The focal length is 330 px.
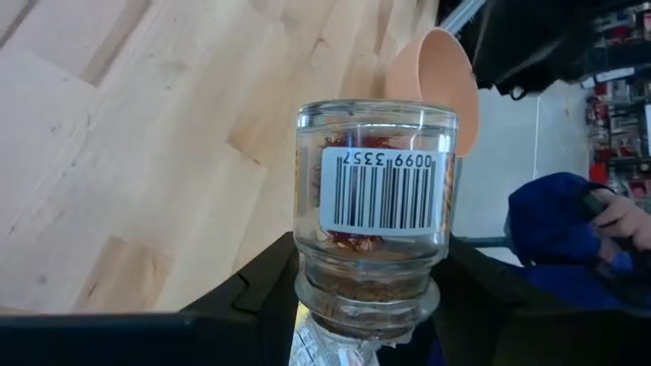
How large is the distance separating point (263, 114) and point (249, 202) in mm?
78

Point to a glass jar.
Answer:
[373, 207]

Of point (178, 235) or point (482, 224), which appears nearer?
point (178, 235)

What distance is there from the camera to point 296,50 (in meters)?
0.319

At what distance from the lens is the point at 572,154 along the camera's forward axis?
401.5cm

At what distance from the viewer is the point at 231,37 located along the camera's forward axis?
0.887 feet

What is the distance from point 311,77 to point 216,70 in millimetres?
103

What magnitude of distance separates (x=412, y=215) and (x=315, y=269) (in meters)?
0.026

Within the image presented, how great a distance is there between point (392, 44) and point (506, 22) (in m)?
0.285

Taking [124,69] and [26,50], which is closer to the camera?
[26,50]

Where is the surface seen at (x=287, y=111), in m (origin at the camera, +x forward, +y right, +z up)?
(0.305, -0.038, 0.070)

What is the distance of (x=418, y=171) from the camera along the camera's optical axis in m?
0.070

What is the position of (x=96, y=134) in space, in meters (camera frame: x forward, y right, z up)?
(0.201, -0.143, 0.032)

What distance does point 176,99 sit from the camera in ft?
0.774

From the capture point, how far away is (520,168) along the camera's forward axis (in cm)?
296.5

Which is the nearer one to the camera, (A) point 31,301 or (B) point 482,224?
(A) point 31,301

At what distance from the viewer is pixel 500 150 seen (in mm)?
2704

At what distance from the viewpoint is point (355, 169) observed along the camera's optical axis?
0.230 ft
